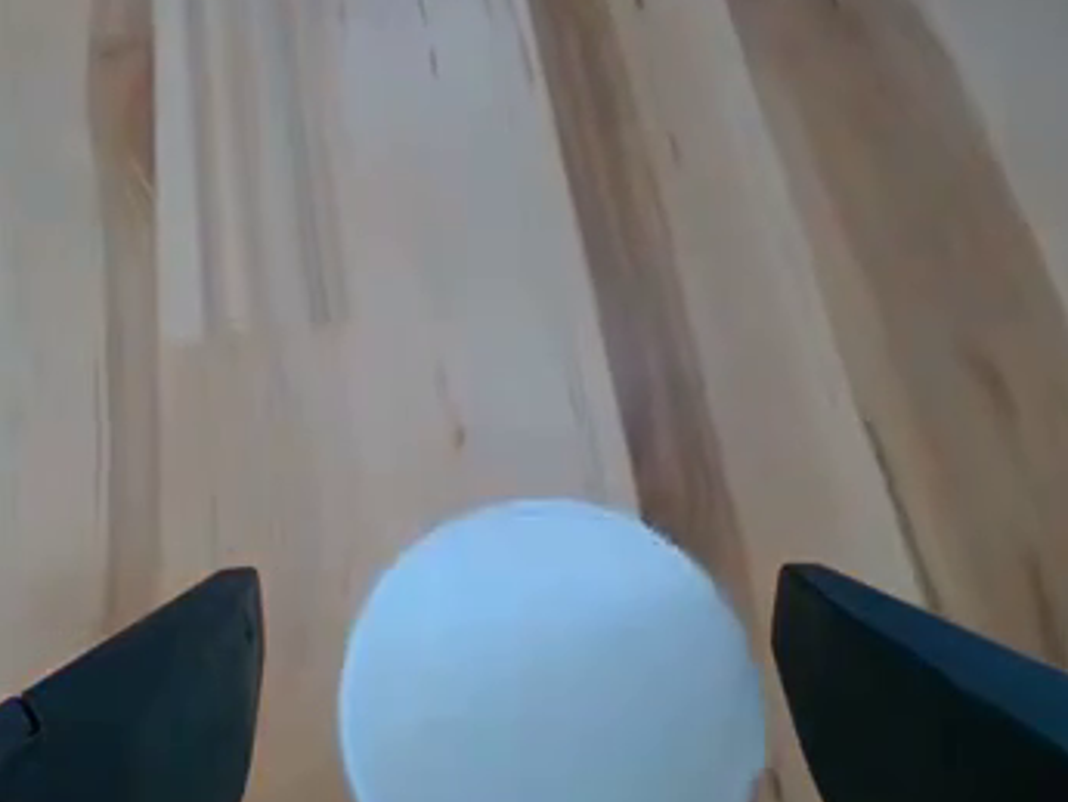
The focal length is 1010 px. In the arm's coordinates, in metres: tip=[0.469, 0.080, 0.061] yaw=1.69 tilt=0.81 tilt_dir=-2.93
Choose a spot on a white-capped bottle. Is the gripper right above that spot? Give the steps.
White-capped bottle: at (549, 713)
Spot straight below the gripper: (537, 607)
Error right in the picture ≈ 0.001 m
Error up in the picture ≈ -0.011 m
Picture right, in the arm's axes = (cos(yaw), sin(yaw)) = (cos(1.69), sin(1.69)) = (-0.119, 0.993)
Picture up, in the arm's axes = (-sin(yaw), cos(yaw)) = (-0.993, -0.119)
Move = error right · picture right + error up · picture up = 0.001 · (-0.119, 0.993) + (-0.011) · (-0.993, -0.119) = (0.011, 0.002) m
New position = tip + move = (0.469, 0.080) + (0.011, 0.002) = (0.480, 0.082) m
Distance to move = √(0.011² + 0.002²) = 0.011 m
Lined up (within 0.02 m)? 0.011 < 0.02, so yes
